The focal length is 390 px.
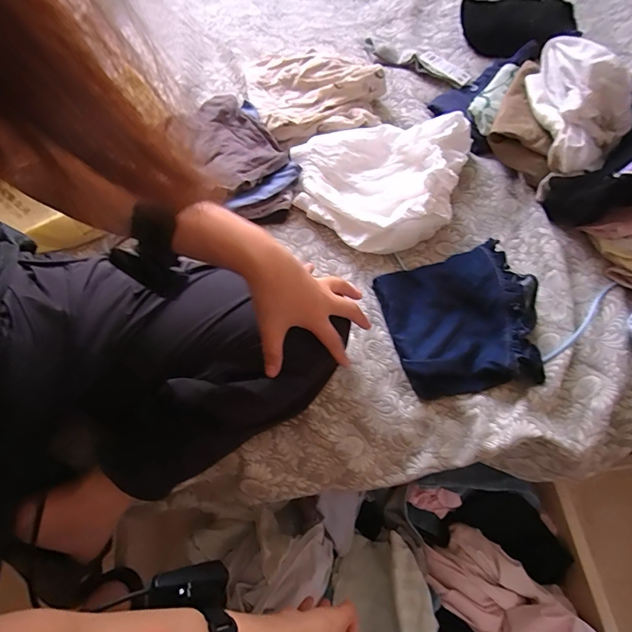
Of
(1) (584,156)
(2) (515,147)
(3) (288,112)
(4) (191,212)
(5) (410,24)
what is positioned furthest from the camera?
(5) (410,24)

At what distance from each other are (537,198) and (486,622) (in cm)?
68.7

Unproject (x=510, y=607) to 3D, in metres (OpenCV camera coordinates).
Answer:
(0.306, 0.459, 0.601)

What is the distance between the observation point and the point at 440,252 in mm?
619

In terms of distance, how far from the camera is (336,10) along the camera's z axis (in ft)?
3.154

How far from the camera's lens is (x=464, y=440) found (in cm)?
49.1

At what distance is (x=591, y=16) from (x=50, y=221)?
4.092ft

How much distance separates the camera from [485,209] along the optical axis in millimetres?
663

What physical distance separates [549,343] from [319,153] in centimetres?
44.9

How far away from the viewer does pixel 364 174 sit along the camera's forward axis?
650 millimetres

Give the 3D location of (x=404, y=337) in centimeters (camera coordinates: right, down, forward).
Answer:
(12.0, 2.9, 52.7)

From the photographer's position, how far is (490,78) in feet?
2.617

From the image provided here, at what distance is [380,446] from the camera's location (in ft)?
1.635

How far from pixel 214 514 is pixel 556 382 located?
2.095 feet

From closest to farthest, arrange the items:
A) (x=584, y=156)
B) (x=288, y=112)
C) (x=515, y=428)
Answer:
(x=515, y=428) → (x=584, y=156) → (x=288, y=112)

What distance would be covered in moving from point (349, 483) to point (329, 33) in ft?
3.092

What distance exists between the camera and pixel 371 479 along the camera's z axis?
1.628ft

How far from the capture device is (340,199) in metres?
0.619

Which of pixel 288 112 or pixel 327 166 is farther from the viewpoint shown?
pixel 288 112

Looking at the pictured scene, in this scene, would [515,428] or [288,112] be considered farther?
[288,112]

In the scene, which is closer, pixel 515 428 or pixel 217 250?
pixel 217 250

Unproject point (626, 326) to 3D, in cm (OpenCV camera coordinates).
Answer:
(41.0, 1.4, 51.2)

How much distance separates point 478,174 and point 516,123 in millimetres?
91
